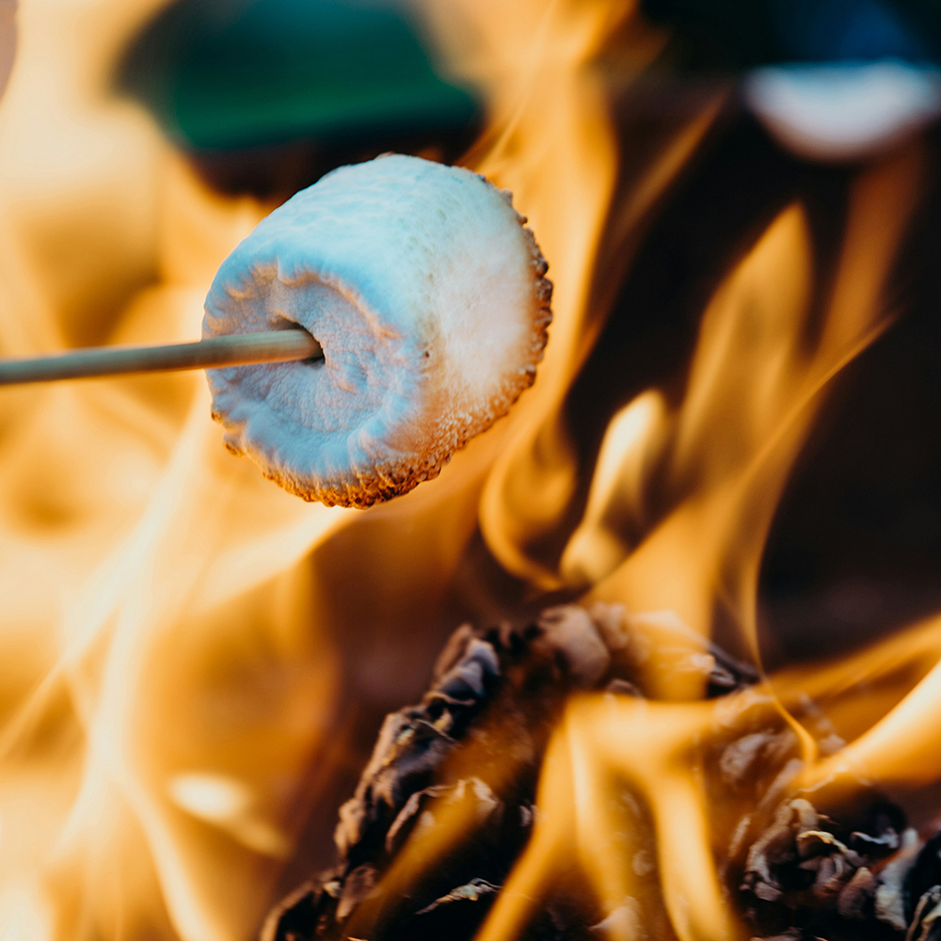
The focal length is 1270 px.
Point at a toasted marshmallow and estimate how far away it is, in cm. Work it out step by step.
Position in the image: (380, 327)
Opposite edges: (262, 469), (493, 186)
Apparent span = sqrt((493 - 262)**2 + (469 - 186)**2) = 365 px
True span ~ 3.3 cm
Depth = focal length * true span / apparent span = 1270 * 3.3 / 365 = 11.5 cm
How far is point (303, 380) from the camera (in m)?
0.118
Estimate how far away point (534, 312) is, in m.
0.129
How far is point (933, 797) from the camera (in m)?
0.143
